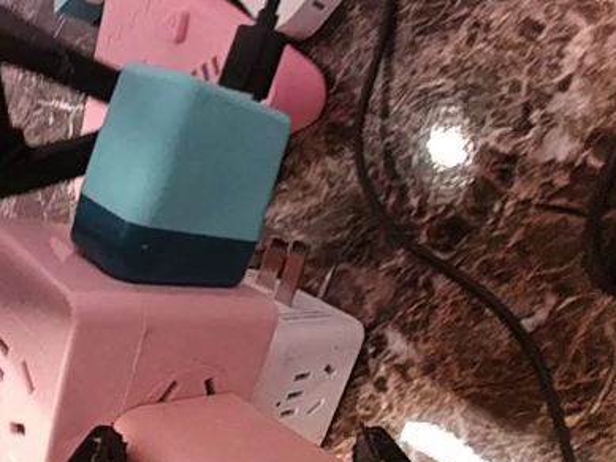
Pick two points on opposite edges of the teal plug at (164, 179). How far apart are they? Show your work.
Real span ≈ 4.2 cm
Endpoints: (90, 155), (264, 213)
Span in pixels = √((264 − 90)² + (213 − 155)²) = 183 px
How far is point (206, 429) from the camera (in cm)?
10.1
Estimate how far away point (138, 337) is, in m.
0.101
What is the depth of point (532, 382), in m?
0.131
